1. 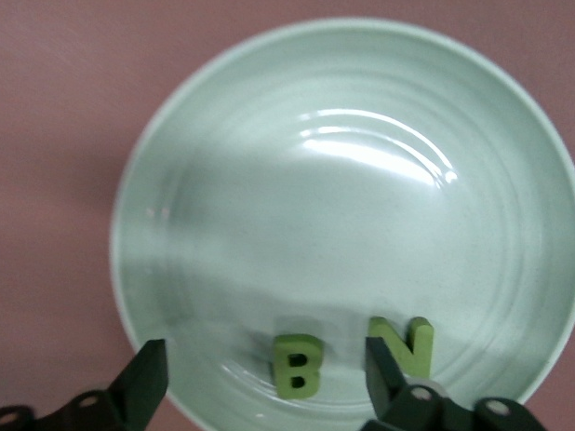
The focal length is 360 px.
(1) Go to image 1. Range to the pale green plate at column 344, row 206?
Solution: The depth at the pale green plate at column 344, row 206 is 16.7cm.
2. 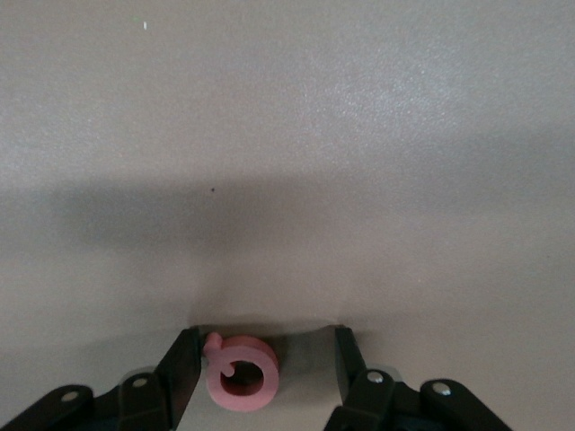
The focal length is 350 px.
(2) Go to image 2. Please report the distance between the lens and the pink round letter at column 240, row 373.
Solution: The z-distance from the camera to the pink round letter at column 240, row 373 is 15.4cm.
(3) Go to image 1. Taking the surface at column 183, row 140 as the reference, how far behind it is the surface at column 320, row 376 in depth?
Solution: Measured from the camera, the surface at column 320, row 376 sits behind the surface at column 183, row 140 by 2.4cm.
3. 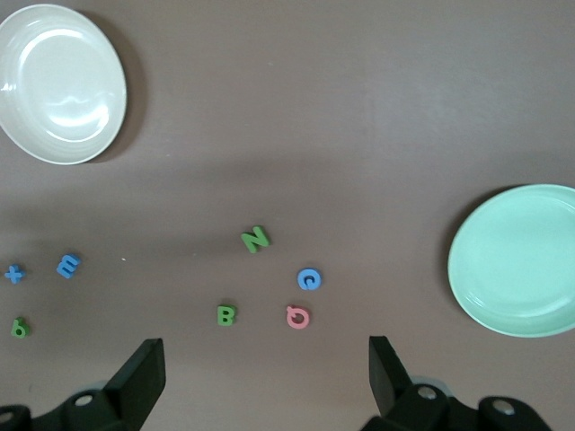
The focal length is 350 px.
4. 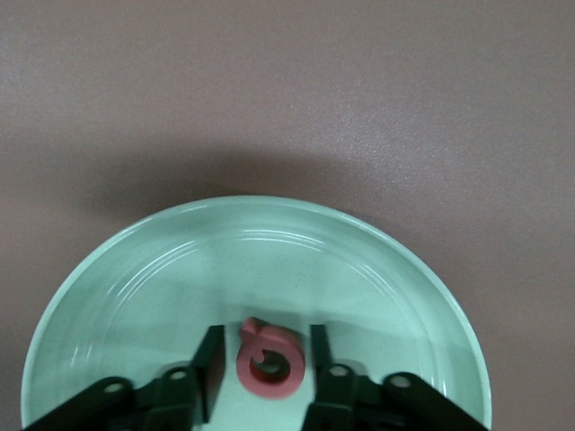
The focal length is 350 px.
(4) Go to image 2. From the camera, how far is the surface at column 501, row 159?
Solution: Relative to the camera, the surface at column 501, row 159 sits at a depth of 14.1cm.
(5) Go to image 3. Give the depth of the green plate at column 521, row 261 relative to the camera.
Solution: The photo places the green plate at column 521, row 261 at a depth of 44.4cm.
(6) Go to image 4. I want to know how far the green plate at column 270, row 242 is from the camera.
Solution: In camera coordinates, the green plate at column 270, row 242 has a depth of 15.6cm.
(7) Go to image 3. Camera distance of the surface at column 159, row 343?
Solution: The camera's distance to the surface at column 159, row 343 comes out to 14.5cm.
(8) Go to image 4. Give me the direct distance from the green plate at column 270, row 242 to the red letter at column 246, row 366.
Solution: The distance from the green plate at column 270, row 242 to the red letter at column 246, row 366 is 5.4cm.
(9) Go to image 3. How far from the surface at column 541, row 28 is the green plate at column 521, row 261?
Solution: The real-world distance between the green plate at column 521, row 261 and the surface at column 541, row 28 is approximately 27.4cm.
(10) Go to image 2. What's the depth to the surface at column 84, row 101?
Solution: The surface at column 84, row 101 appears at a camera distance of 13.5cm.
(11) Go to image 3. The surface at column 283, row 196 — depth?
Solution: From the lens, the surface at column 283, row 196 is about 47.0cm away.
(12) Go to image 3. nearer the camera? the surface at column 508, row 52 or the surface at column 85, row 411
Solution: The nearer to the camera, of the surface at column 508, row 52 and the surface at column 85, row 411, is the surface at column 85, row 411.
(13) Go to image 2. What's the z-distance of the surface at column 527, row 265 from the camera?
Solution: Along the camera's viewing axis, the surface at column 527, row 265 is 14.8cm out.
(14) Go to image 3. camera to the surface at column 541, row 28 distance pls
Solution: From the lens, the surface at column 541, row 28 is about 38.9cm away.
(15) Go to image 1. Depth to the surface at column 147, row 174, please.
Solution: The surface at column 147, row 174 appears at a camera distance of 15.3cm.
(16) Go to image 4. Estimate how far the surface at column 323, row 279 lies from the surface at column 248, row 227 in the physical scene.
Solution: The estimated distance from the surface at column 323, row 279 to the surface at column 248, row 227 is 4.2cm.
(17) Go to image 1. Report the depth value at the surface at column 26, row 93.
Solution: Judging by eye, the surface at column 26, row 93 is 16.9cm from the camera.
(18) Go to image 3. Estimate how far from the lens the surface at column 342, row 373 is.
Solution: The depth of the surface at column 342, row 373 is 51.5cm.
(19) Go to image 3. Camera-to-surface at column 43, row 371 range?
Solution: Judging by eye, the surface at column 43, row 371 is 59.2cm from the camera.
